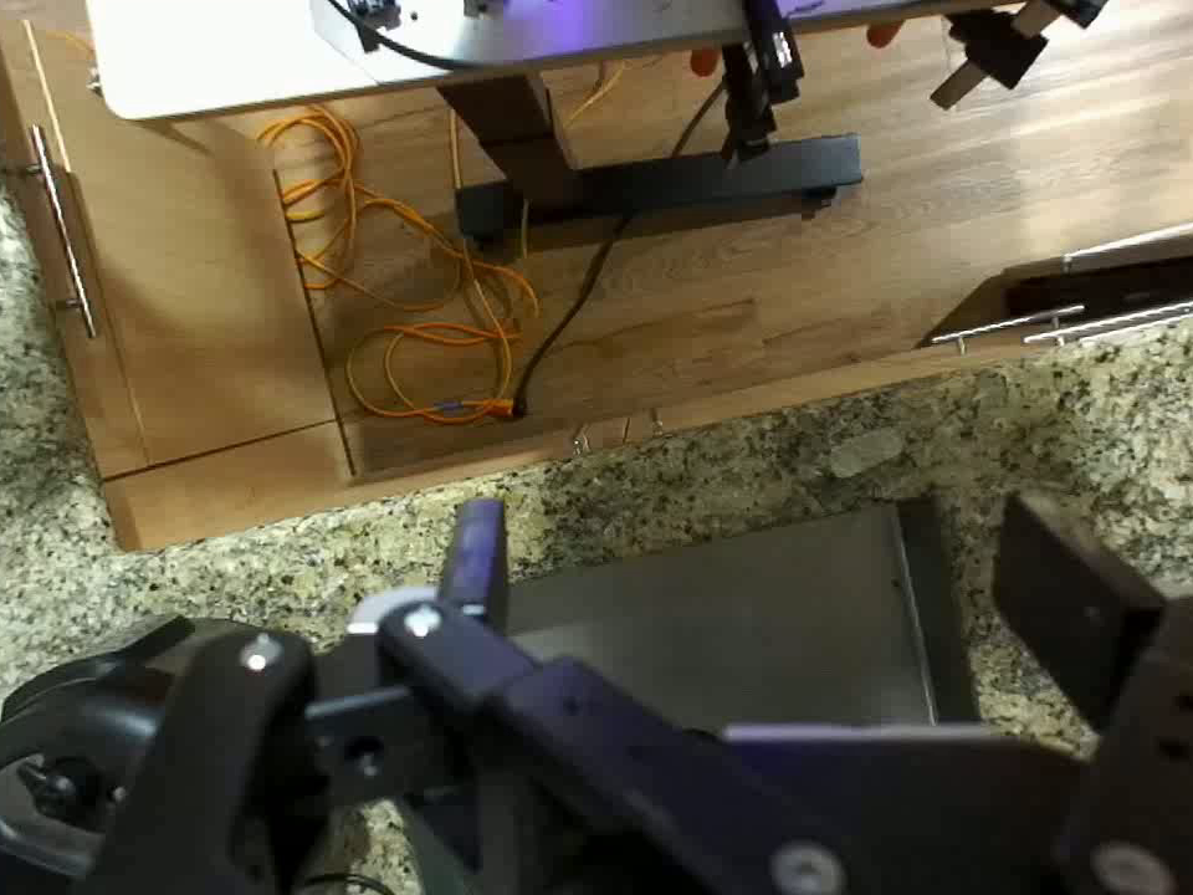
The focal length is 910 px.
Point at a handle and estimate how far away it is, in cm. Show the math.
Position in the image: (39, 169)
Opposite edges: (29, 133), (89, 339)
Size in the image = sqrt((89 - 29)^2 + (339 - 133)^2) = 215 px
Physical size ≈ 19.5 cm
Distance = focal length * physical size / size in the image = 910 * 19.5 / 215 = 82.5 cm
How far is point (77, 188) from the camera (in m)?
0.92
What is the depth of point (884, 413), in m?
0.76
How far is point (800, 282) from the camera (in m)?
1.57
